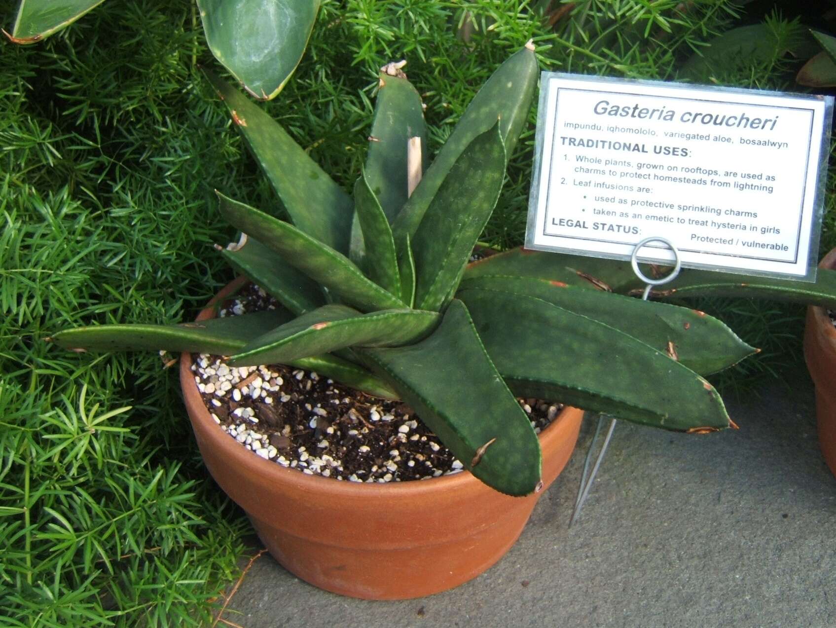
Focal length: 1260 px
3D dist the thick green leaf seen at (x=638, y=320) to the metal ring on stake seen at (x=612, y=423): 8.5 cm
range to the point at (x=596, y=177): 61.9 cm
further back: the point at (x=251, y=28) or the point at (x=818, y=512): The point at (x=818, y=512)
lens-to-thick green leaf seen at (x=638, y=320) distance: 59.0 cm
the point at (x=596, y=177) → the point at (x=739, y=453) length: 24.0 cm
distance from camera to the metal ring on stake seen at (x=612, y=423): 65.5 cm
